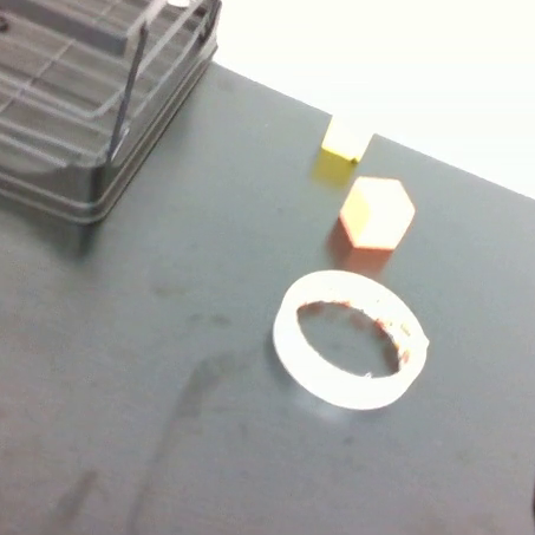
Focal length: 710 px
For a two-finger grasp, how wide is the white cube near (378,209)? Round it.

Best guess: 6 centimetres.

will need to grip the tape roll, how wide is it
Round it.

Looks like 9 centimetres.

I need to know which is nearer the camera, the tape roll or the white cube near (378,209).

The tape roll is closer.

